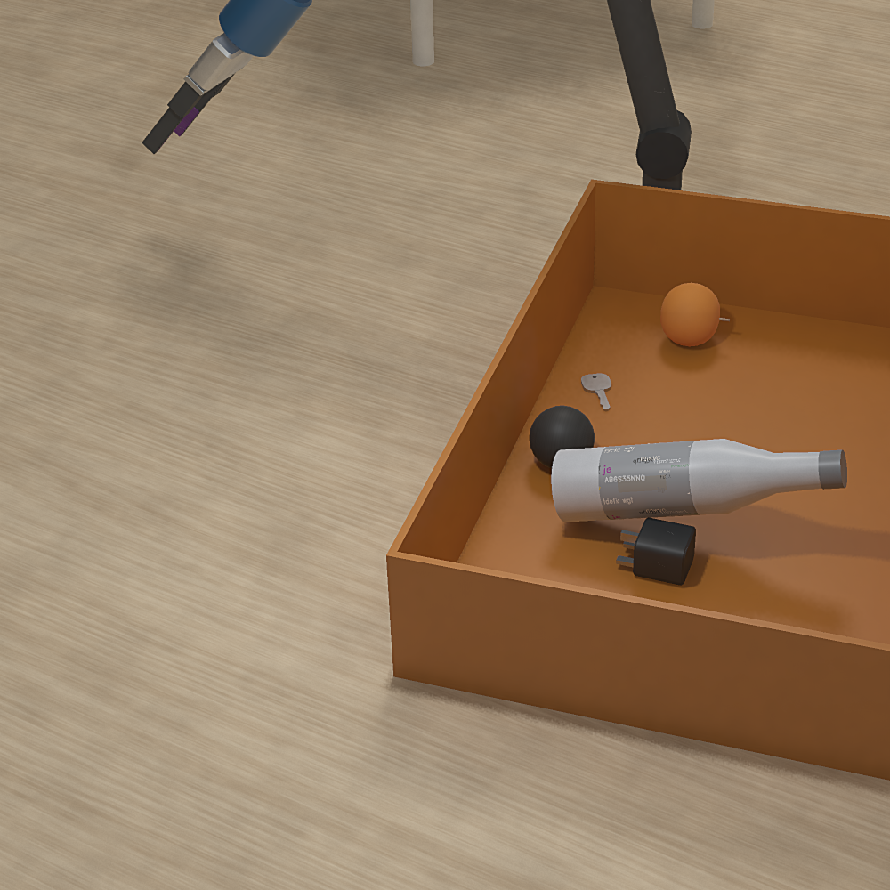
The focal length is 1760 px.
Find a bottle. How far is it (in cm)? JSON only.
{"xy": [683, 478], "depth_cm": 138.9}
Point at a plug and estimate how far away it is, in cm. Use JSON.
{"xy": [660, 550], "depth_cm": 139.2}
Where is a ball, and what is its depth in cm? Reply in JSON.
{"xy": [560, 432], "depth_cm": 150.0}
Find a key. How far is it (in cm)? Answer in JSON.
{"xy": [597, 387], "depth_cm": 163.2}
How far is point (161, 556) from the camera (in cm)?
146.1
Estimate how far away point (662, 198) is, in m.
1.704
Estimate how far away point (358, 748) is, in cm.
127.8
